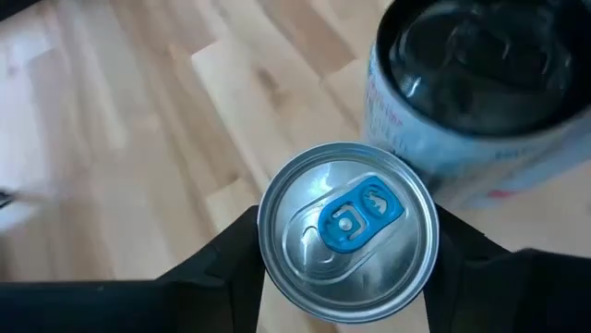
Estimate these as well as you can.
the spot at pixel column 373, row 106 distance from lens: 9 cm
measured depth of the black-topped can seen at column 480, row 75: 7 cm
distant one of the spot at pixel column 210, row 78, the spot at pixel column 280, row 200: the spot at pixel column 210, row 78
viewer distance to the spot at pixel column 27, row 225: 26 cm
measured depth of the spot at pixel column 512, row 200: 21 cm
